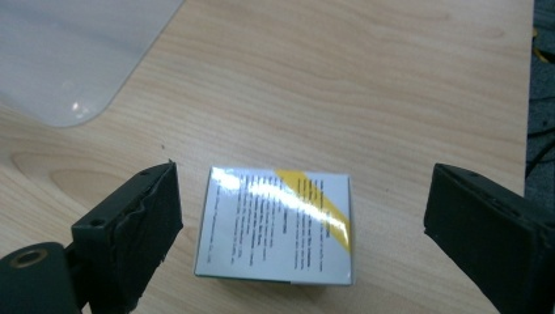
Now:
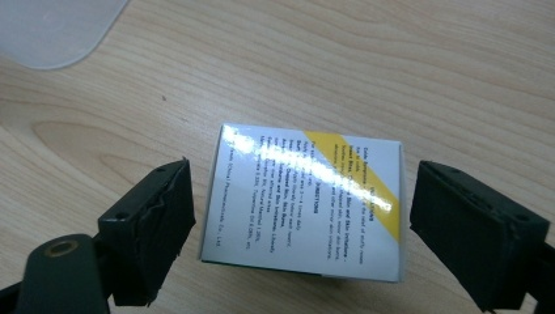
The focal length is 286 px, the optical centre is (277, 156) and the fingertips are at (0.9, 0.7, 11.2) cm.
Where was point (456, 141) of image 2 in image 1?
[406, 173]
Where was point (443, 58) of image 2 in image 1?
[391, 105]
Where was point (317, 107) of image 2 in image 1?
[290, 150]
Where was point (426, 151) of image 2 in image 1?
[383, 181]
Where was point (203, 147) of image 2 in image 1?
[196, 186]
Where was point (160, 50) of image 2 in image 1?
[159, 107]
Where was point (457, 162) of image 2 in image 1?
[409, 190]
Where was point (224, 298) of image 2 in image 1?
out of view
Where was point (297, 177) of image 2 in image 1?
[269, 205]
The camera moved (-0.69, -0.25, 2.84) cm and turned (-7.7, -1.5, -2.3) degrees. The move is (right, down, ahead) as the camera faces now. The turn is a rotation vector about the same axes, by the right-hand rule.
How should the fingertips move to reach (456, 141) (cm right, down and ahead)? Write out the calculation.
Same point in image 1: (406, 173)
Lens distortion: small
With the camera's turn undone = (406, 173) rotated by (7.7, 1.5, 2.3) degrees = (415, 140)
Parallax in x = 415 - 456 = -41 px
Pixels from centre = 415 - 277 = 138 px
Depth = (focal length × move right - pixels from centre × move ahead) / parallax = (286 × (-0.69) - 138 × 2.84) / (-41) = (-197.34 - 391.92) / (-41) = -589.26 / (-41) = 14.4 cm
Right of the camera = (x - centre x) × depth / focal length = (456 - 277) × 14.4 / 286 = 9.0 cm
Down from the camera = (y - centre y) × depth / focal length = (141 - 156) × 14.4 / 286 = -0.8 cm
Offset = (right, down, depth) - fingertips = (9.0, -0.8, 14.4) - (0.9, 0.7, 11.2) = (8.1, -1.5, 3.2) cm
Between the fingers? no
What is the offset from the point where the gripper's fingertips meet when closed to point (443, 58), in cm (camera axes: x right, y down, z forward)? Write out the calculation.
Same point in image 1: (391, 105)
Lens distortion: small
With the camera's turn undone = (391, 105) rotated by (7.7, 1.5, 2.3) degrees = (407, 68)
Parallax in x = 407 - 443 = -36 px
Pixels from centre = 407 - 277 = 130 px
Depth = (focal length × move right - pixels from centre × move ahead) / parallax = (286 × (-0.69) - 130 × 2.84) / (-36) = (-197.34 - 369.2) / (-36) = -566.54 / (-36) = 15.7 cm
Right of the camera = (x - centre x) × depth / focal length = (443 - 277) × 15.7 / 286 = 9.1 cm
Down from the camera = (y - centre y) × depth / focal length = (58 - 156) × 15.7 / 286 = -5.4 cm
Offset = (right, down, depth) - fingertips = (9.1, -5.4, 15.7) - (0.9, 0.7, 11.2) = (8.2, -6.1, 4.5) cm
Between the fingers? no
